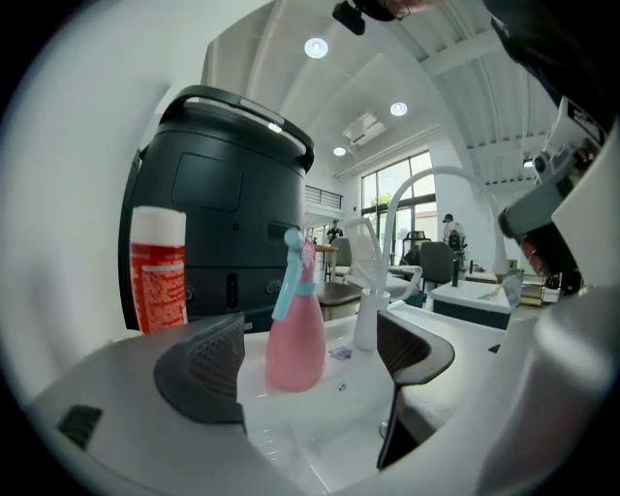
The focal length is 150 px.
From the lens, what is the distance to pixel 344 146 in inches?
213.01

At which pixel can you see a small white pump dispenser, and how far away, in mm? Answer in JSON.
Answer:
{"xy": [364, 314], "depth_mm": 253}

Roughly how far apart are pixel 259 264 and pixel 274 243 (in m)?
0.075

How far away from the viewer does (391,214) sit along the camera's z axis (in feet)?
0.853

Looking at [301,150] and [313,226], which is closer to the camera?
[301,150]

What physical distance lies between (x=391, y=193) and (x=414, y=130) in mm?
2377

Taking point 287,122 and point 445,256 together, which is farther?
point 445,256

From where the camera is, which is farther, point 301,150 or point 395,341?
point 301,150

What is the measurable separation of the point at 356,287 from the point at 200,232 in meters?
0.920

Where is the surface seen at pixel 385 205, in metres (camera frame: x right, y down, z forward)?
(2.974, -1.614, 5.305)

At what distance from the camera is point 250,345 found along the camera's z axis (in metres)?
0.212

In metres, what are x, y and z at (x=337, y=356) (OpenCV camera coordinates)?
(0.046, 0.186, 0.209)

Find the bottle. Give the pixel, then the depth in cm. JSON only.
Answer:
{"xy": [295, 340], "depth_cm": 14.9}

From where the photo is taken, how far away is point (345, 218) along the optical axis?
6.949m

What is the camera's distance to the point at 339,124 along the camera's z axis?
4333mm

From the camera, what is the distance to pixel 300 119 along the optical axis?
427.0 cm

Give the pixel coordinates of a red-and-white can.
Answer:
(157, 271)

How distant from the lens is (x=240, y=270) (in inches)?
13.57

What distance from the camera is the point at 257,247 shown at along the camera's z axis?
0.373 metres

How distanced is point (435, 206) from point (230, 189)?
17.748 feet
